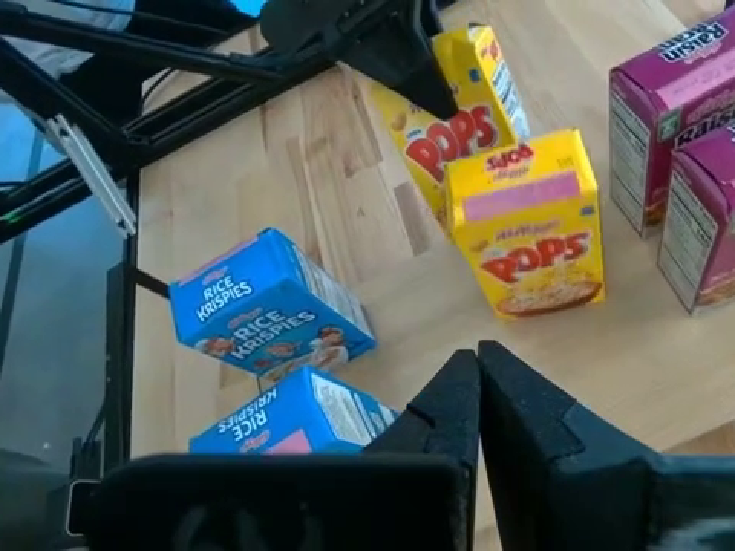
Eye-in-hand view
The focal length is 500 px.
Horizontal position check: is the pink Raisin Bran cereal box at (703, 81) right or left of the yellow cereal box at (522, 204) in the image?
Right
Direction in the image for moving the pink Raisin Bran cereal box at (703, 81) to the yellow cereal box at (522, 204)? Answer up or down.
Down
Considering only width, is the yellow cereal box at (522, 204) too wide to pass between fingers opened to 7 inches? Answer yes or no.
No
